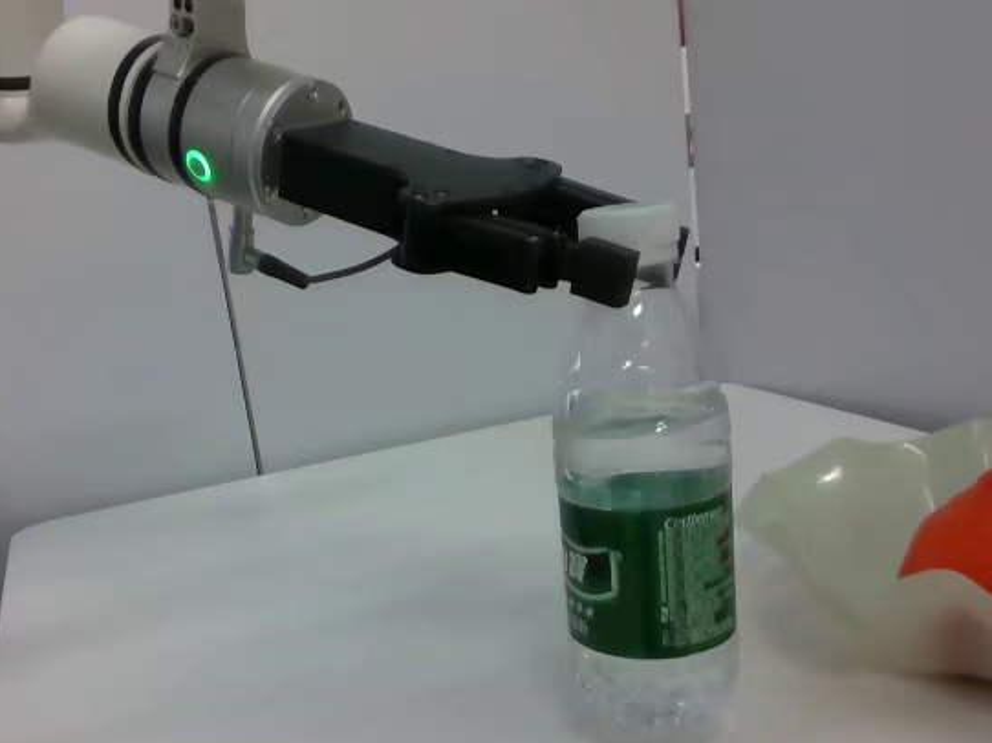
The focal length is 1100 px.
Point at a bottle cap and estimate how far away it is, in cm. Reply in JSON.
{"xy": [639, 227], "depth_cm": 35.7}
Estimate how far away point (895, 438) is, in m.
0.749
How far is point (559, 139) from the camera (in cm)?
89.9
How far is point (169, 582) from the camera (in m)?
0.657
